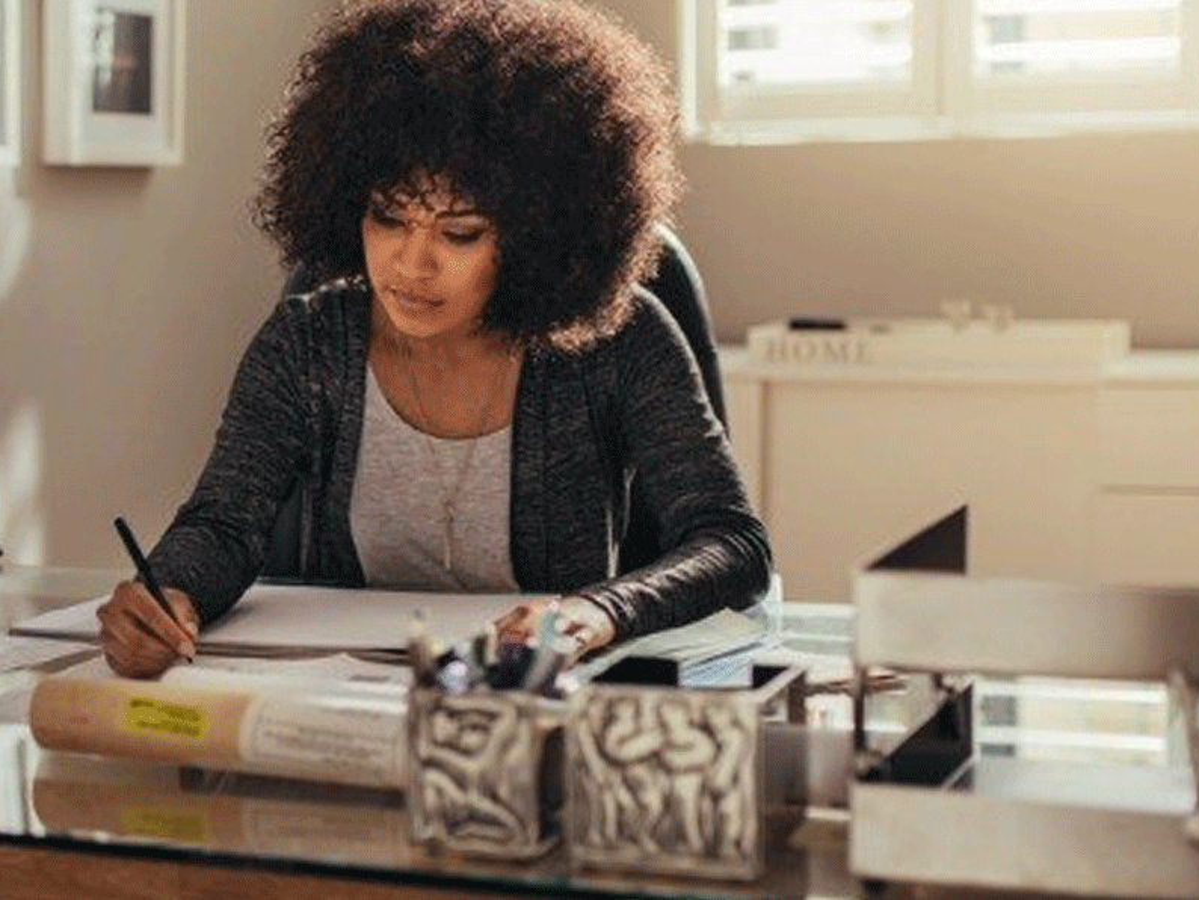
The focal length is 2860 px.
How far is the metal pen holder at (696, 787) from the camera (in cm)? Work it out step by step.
Edges: (571, 861), (800, 669)
Physical span ≈ 14.5 cm
Span in pixels = √((800 − 571)² + (861 − 669)²) = 299 px
Depth = focal length × physical span ÷ span in pixels = 2860 × 14.5 ÷ 299 = 138.7 cm
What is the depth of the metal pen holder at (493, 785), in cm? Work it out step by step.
Edges: (483, 691), (483, 859)
Physical span ≈ 8.4 cm
Span in pixels = 859 − 691 = 168 px
Depth = focal length × physical span ÷ span in pixels = 2860 × 8.4 ÷ 168 = 143.0 cm
